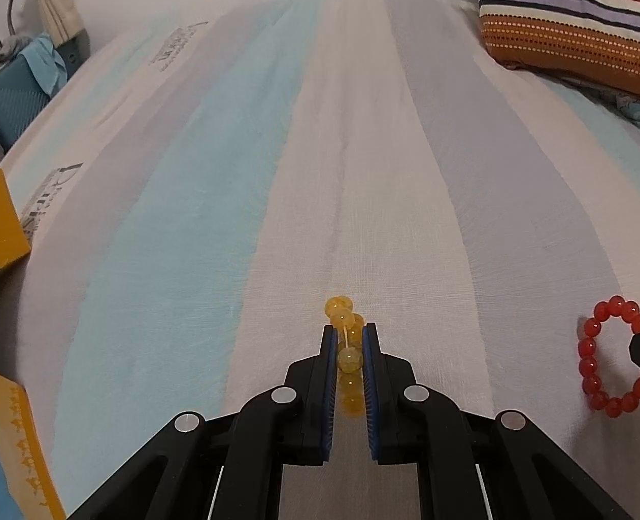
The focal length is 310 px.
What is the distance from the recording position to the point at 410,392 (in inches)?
2.88

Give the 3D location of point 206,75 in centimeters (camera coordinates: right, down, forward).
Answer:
(-20.7, -32.4, 45.8)

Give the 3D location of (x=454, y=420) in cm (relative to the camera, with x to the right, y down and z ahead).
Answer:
(3.1, 3.8, 6.2)

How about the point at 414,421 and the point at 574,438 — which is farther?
the point at 574,438

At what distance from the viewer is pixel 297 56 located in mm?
453

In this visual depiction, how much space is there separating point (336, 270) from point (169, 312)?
0.12 meters

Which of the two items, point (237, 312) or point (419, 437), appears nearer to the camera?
point (419, 437)

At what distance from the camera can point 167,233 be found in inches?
9.60

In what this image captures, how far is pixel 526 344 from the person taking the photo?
0.16 meters

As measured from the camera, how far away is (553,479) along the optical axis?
39 mm

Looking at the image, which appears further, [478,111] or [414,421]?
[478,111]

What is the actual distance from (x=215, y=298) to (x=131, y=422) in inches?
4.15

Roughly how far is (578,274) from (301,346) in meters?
0.22

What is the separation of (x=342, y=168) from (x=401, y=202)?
66 mm

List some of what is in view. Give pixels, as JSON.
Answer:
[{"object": "yellow bead bracelet", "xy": [346, 320]}, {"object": "red bracelet", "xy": [604, 360]}, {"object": "striped folded quilt", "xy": [604, 26]}]

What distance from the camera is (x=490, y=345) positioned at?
6.49 inches

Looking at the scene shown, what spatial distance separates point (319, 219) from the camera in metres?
0.23

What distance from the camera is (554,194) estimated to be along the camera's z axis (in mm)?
235
